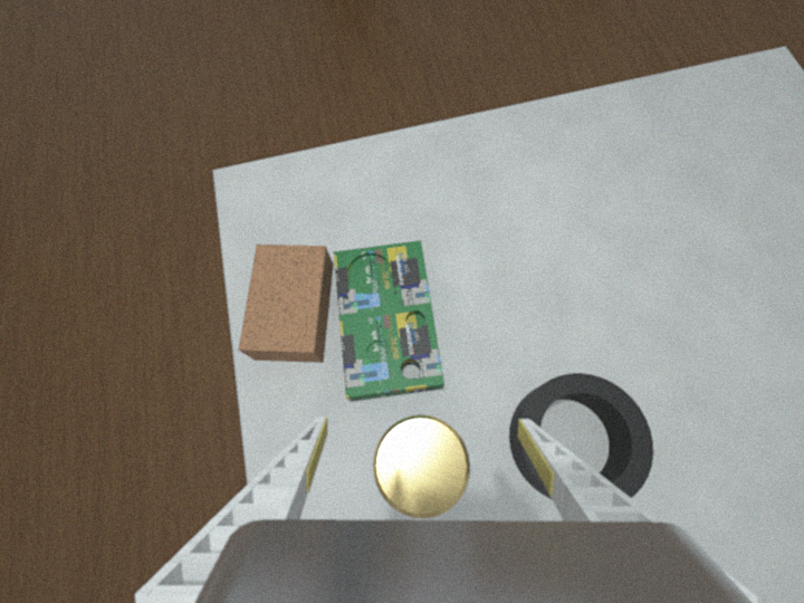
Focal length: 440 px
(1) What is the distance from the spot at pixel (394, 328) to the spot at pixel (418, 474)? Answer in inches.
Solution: 5 inches
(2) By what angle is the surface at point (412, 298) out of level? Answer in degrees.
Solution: 0°
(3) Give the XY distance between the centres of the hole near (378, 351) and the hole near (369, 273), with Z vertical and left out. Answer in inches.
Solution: 3 inches
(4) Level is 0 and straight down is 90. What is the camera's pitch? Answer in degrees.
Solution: 70°
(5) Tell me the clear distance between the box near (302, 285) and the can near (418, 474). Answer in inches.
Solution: 4 inches
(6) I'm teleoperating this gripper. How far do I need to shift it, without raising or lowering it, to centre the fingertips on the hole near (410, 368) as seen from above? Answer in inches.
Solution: 3 inches
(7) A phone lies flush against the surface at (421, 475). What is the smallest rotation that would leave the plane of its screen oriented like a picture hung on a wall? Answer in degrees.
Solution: 90°
